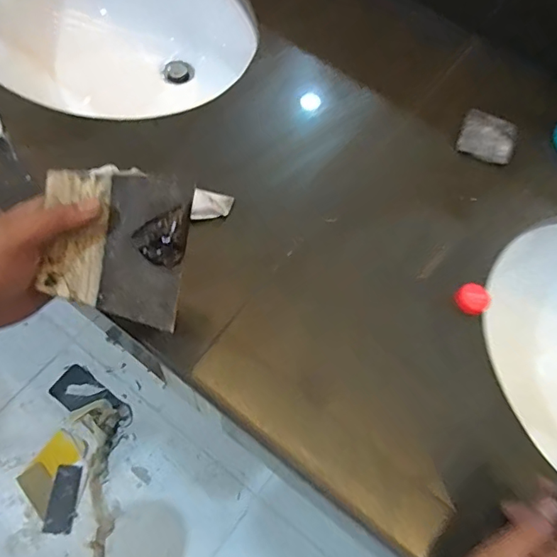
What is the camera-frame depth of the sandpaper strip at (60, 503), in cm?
108.2
